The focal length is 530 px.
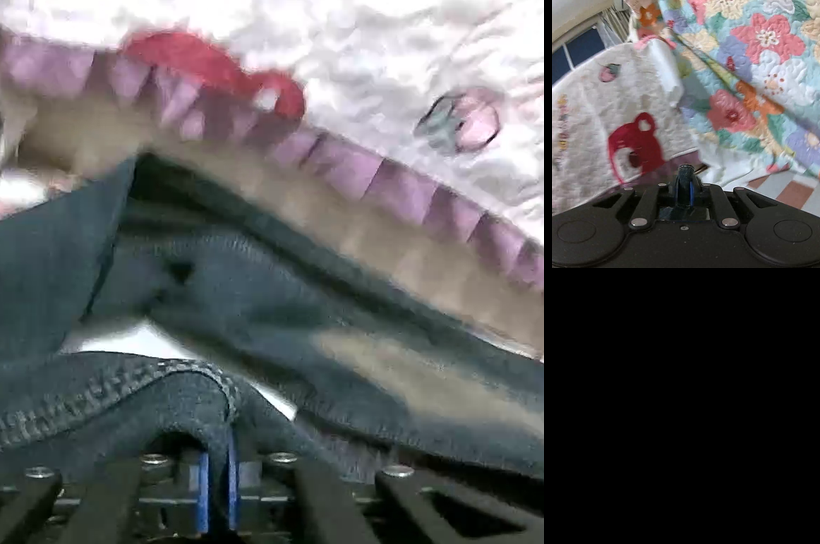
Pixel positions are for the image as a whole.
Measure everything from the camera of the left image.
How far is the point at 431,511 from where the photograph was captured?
0.08m

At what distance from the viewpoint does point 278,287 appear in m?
0.41

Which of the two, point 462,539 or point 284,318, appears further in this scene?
point 284,318

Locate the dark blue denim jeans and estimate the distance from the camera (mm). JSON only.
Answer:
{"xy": [348, 325], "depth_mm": 455}

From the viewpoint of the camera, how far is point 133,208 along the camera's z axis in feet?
1.27

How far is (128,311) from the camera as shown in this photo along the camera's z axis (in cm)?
36.7

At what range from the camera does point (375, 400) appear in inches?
15.53

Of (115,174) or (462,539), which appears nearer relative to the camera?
(462,539)

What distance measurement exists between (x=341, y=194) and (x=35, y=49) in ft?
1.01

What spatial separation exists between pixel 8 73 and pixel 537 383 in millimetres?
614

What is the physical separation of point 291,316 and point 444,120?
0.22 meters

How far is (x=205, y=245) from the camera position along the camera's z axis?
39.5cm

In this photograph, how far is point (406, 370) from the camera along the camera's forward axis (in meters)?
0.45

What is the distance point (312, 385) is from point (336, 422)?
3.4cm

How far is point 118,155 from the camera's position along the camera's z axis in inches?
19.09

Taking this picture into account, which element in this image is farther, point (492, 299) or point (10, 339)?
point (492, 299)

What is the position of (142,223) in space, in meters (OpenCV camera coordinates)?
(-0.096, -0.038, 0.387)

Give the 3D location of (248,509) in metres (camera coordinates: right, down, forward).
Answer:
(-0.004, 0.047, 0.096)
